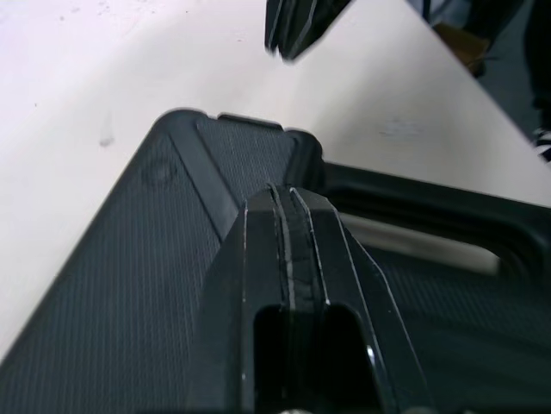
Measured in 3D, the distance from the spot at <473, 80> to the spot at <60, 330> is 27.1 cm.
The depth of the textured lid located at <130, 285> is 10.3 cm.
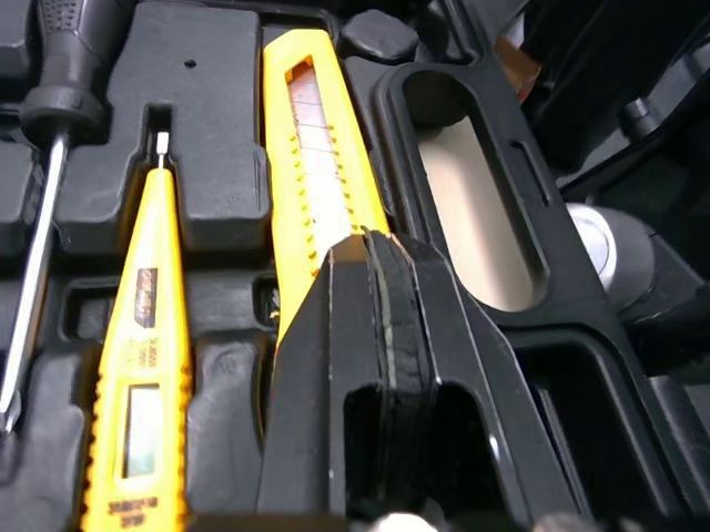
Measured in 3D, the distance from the spot at <375, 185> to the yellow tester pen located at <138, 366> is 7.0 cm.
The depth of the yellow tester pen located at <138, 366> is 8.6 cm.
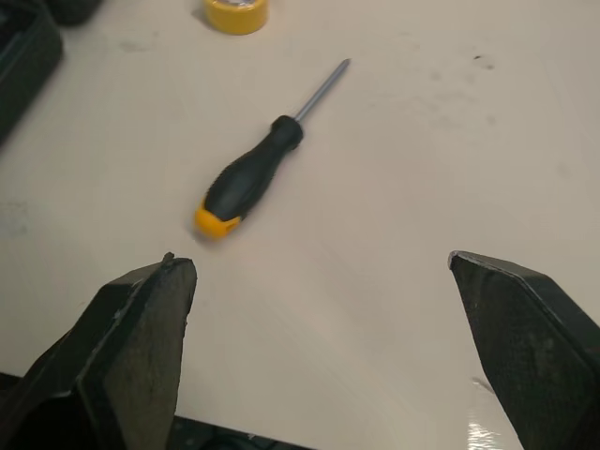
Measured in 3D, the distance from the screwdriver located at <273, 141> to the spot at <279, 110> is 3.9 cm.
The depth of the spot at <279, 110> is 23.3 cm.
